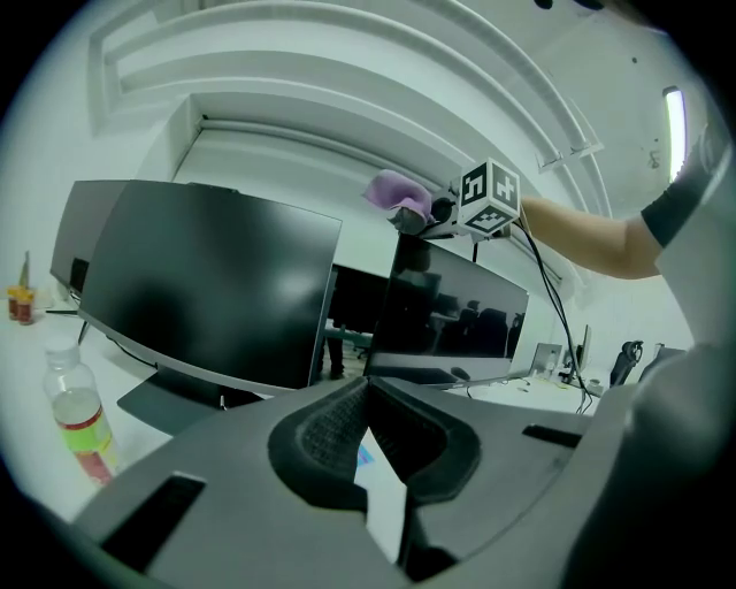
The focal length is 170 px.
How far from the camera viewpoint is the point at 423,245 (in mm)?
401

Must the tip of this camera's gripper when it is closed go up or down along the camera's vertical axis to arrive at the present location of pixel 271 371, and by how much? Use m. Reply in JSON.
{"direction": "down", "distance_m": 0.076}

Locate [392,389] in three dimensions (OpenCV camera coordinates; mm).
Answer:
(14, 55, 89)

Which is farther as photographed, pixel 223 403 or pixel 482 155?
pixel 482 155

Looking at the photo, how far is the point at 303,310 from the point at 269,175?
31.37 inches

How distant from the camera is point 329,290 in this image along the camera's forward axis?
30.1cm

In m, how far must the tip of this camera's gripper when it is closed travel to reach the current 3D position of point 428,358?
0.376

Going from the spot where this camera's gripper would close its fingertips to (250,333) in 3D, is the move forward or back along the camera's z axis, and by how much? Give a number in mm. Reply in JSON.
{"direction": "forward", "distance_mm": 132}

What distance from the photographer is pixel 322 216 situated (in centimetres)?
31.7

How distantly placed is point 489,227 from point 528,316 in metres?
1.724

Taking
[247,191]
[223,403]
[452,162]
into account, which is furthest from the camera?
[452,162]

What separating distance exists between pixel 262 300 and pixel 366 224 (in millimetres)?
683

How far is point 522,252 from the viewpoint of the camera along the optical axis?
1.248 meters

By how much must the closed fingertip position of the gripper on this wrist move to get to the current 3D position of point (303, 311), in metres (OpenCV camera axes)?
(-0.115, -0.019, 0.167)

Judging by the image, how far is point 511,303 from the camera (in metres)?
0.533

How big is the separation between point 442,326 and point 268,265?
42.2 centimetres

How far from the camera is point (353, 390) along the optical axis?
90 millimetres

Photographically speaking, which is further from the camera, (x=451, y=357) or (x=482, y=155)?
(x=482, y=155)

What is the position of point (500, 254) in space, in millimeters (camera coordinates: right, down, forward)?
(1030, -278, 1141)

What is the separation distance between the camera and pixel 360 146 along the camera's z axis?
75.9 centimetres

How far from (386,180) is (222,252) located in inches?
13.35

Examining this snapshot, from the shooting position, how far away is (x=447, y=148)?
715 mm

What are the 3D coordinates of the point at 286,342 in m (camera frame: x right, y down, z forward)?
(-0.130, 0.083, 0.260)

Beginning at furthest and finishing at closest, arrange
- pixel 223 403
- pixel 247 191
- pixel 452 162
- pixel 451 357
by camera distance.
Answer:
pixel 452 162
pixel 247 191
pixel 451 357
pixel 223 403

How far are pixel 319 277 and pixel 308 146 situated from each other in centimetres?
86.8

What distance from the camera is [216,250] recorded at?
0.238 m

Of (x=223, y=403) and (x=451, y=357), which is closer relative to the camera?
(x=223, y=403)
